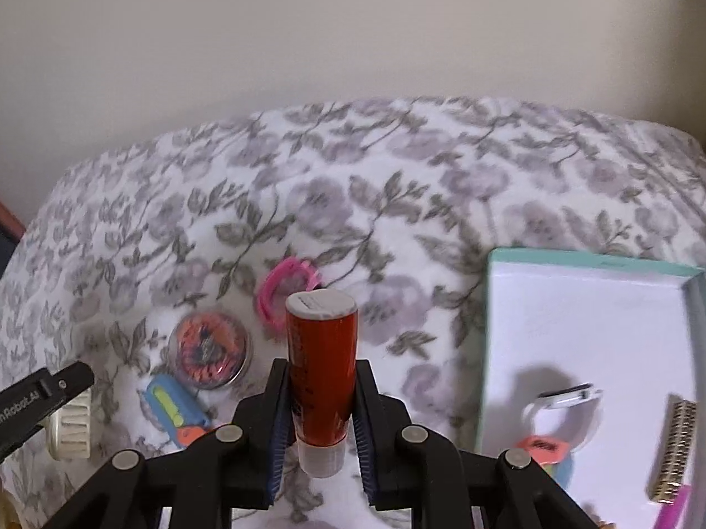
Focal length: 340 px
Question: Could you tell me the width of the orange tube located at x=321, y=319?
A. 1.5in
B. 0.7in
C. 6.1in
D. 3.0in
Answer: B. 0.7in

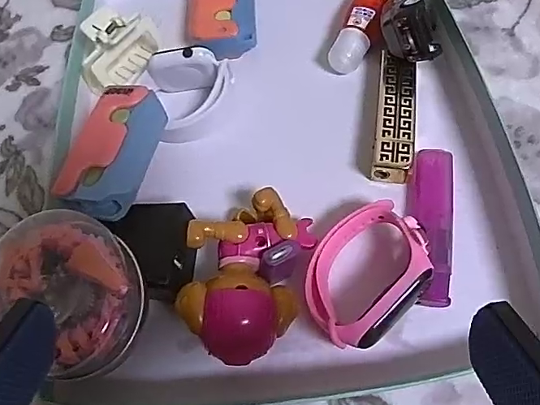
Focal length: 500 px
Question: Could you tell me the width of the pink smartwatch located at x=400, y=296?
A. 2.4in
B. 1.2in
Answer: A. 2.4in

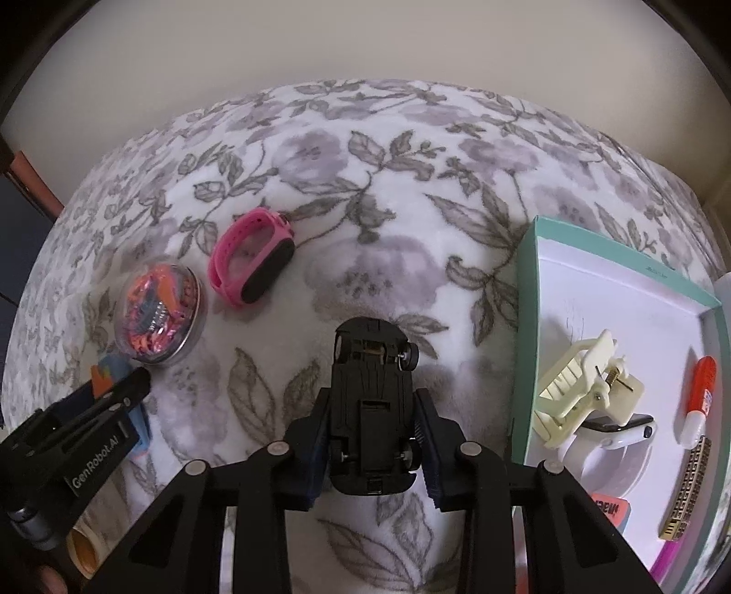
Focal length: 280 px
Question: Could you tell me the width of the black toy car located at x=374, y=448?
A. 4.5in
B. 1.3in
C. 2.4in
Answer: B. 1.3in

